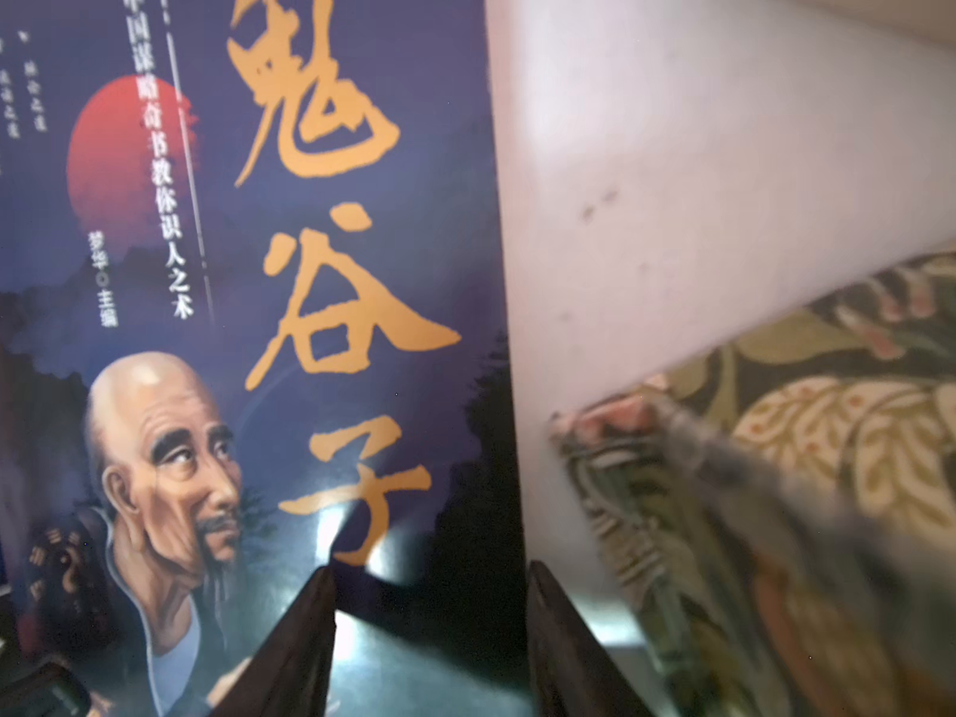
Moving forward 0.02 metres along where it's aimed, does the hand stay short of the cover seen at [215, 175]?
(A) No
(B) Yes
(B) Yes

How much should the hand move in the plane normal to the approach direction to point right at the cover seen at [215, 175]?
(A) 0.052 metres to the right, 0.082 metres down
(B) 0.052 metres to the left, 0.082 metres down
(C) 0.052 metres to the right, 0.082 metres up
(D) 0.052 metres to the left, 0.082 metres up
(D) 0.052 metres to the left, 0.082 metres up

